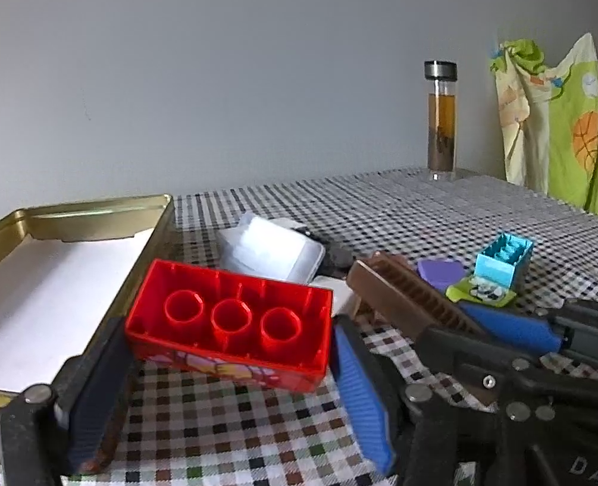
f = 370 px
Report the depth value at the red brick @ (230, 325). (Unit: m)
0.112

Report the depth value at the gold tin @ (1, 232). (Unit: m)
0.283

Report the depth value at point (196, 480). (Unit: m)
0.124

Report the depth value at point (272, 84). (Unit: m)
0.542

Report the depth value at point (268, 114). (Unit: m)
0.556

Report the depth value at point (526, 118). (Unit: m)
0.665

